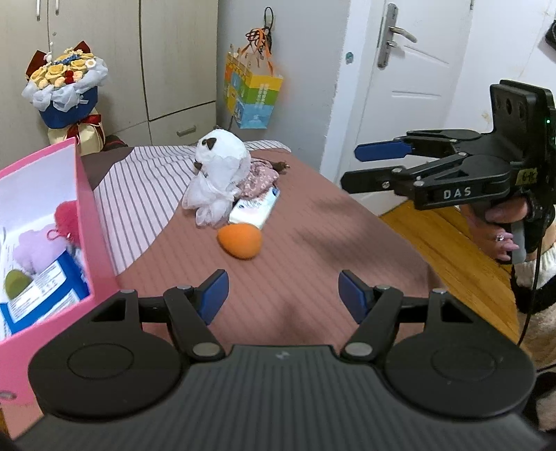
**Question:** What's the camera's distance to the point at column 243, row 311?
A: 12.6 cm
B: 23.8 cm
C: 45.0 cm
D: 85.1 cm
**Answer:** B

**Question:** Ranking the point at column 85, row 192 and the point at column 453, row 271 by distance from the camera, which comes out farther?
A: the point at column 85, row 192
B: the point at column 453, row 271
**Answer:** B

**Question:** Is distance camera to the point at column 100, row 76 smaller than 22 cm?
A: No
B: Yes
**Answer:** A

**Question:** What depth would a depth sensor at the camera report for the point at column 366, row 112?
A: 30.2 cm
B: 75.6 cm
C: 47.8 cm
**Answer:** B

